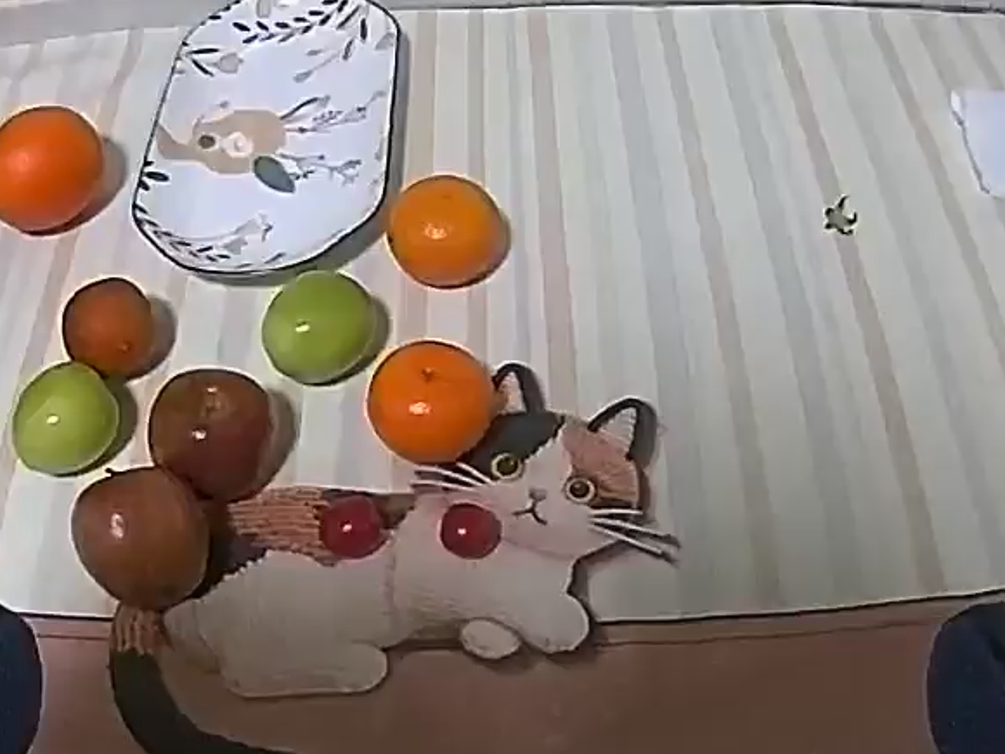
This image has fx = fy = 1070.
Which lies at a shorter distance from the camera: the oval plate at 274,123 or the orange at 427,397? Answer: orange
Measure how far the orange at 427,397 and the oval plate at 274,123 are from each other. Report lengths in millimeters. Answer: 263
Quick one: is the orange at 427,397 under 120mm wide? Answer: Yes
